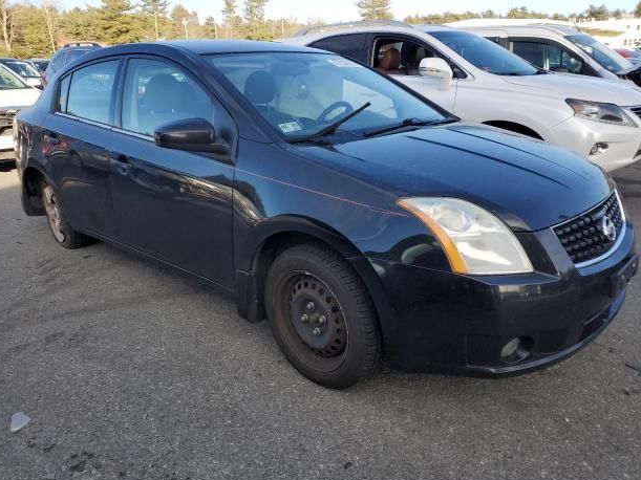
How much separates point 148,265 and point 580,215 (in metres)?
3.19

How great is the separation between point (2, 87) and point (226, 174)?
8.29 m

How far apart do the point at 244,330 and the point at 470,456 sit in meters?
1.56

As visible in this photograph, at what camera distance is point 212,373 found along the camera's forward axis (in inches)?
114

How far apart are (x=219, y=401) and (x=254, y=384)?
0.69ft

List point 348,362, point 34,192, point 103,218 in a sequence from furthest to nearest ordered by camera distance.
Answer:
1. point 34,192
2. point 103,218
3. point 348,362

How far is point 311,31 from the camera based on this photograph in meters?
7.52

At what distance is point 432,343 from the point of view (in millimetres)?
2277

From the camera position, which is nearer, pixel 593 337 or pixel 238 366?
pixel 593 337

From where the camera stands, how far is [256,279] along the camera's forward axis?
284 cm

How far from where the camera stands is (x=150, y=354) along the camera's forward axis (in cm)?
308

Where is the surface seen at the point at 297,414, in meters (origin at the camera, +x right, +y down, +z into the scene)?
(-0.11, 0.80, 2.54)

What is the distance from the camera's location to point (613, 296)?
7.92 feet

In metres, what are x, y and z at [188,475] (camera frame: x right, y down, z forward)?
(-0.52, 0.93, 2.18)

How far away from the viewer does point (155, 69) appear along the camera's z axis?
3403mm

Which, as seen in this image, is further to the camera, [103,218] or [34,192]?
[34,192]

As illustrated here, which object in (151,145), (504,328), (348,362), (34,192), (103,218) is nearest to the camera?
(504,328)

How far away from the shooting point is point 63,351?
10.3 feet

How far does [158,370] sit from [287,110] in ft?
5.10

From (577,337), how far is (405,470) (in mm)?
900

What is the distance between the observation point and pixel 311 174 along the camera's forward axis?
8.25 feet

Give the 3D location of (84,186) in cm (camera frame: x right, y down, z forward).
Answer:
(-167, -38, 394)

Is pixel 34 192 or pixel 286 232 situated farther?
pixel 34 192
